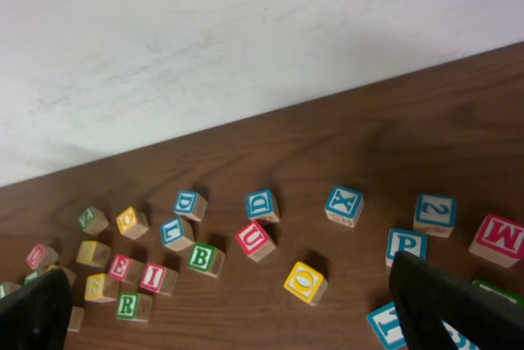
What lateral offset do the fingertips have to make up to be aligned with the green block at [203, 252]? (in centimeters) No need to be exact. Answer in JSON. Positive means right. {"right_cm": -2}
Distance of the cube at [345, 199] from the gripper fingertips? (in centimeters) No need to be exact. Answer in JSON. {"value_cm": 26}
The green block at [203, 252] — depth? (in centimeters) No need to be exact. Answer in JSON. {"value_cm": 37}
